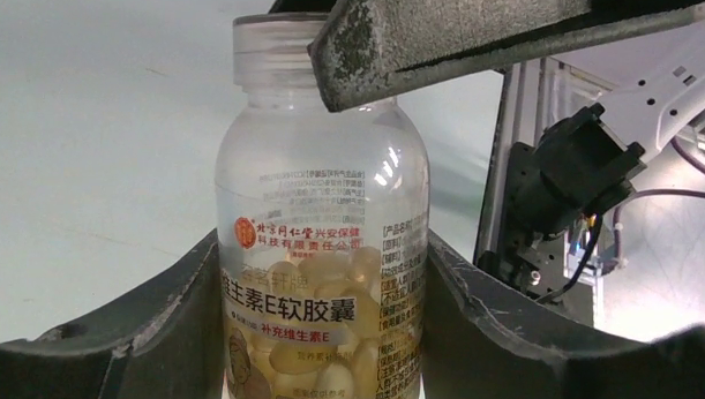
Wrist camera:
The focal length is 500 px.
Question: Would point (683, 284) be farther from the viewpoint than point (623, 165)? (Y/N)
Answer: Y

Question: What's the depth to point (339, 187)?
Answer: The camera is 100 mm from point (339, 187).

Question: Looking at this photo, what's the depth of point (650, 314)?
Answer: About 529 mm.

Question: distance point (339, 187) and point (650, 314)
Answer: About 544 mm, straight-line.

